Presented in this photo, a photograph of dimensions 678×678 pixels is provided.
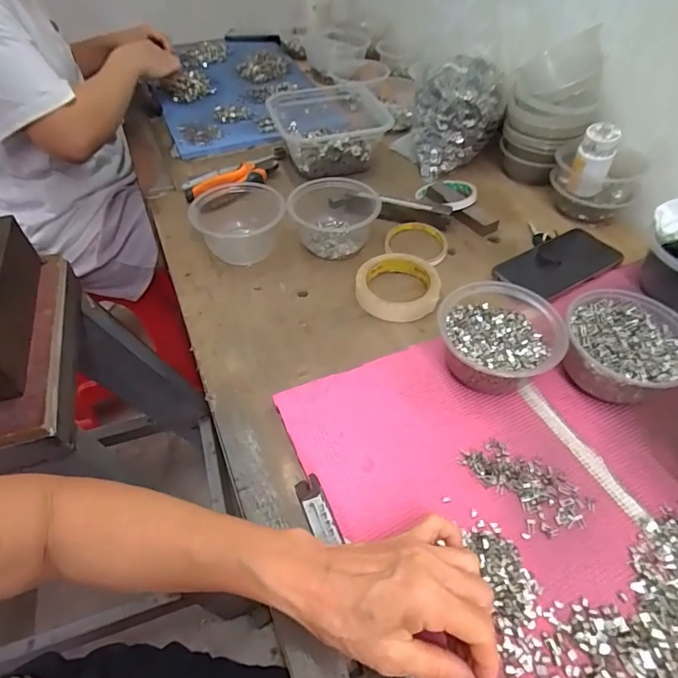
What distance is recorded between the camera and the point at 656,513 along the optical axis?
1.204ft

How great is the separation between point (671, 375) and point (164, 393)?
2.697 ft

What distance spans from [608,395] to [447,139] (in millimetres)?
459

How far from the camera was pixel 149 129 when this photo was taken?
2.569ft

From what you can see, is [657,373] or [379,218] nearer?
[657,373]

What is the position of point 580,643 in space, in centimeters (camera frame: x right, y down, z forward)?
(16.4, 20.6, 30.9)

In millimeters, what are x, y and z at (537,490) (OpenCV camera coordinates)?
(165, 125, 379)

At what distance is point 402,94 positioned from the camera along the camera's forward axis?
2.786 ft

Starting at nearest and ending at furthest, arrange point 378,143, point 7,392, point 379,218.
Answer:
1. point 7,392
2. point 379,218
3. point 378,143

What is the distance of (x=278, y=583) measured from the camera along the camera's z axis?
0.284 m

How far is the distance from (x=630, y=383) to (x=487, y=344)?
123mm

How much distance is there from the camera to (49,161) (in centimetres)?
75.2

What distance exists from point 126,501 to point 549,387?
38.6cm

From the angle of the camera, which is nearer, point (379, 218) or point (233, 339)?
point (233, 339)

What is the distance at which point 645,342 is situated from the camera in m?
0.434

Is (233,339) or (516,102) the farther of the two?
(516,102)

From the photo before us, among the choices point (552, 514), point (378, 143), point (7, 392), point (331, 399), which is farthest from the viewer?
point (378, 143)

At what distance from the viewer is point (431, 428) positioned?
0.421 meters

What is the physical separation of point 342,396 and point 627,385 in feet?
0.828

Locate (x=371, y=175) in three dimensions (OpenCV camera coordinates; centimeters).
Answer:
(5.3, -26.6, 74.4)

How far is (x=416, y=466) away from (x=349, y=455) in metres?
0.059

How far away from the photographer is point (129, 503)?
33.1cm

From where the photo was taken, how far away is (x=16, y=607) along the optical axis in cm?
83.8
